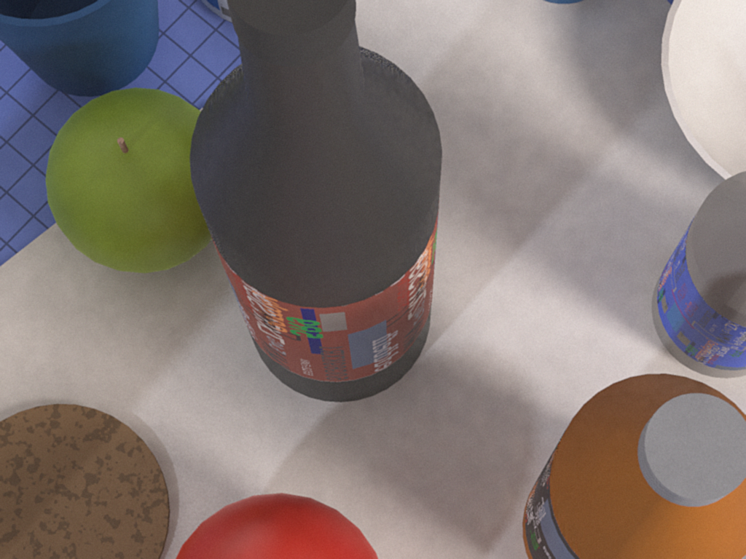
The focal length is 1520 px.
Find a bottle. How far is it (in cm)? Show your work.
Location: (321, 198)
Opposite edges: (194, 191), (438, 207)
Span in the image = sqrt((438 - 194)^2 + (207 - 191)^2) = 245 px
True span ≈ 7.4 cm
Depth = focal length * true span / span in the image = 1520 * 7.4 / 245 = 45.9 cm
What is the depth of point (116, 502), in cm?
61.0
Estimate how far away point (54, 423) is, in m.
0.62
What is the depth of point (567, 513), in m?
0.47
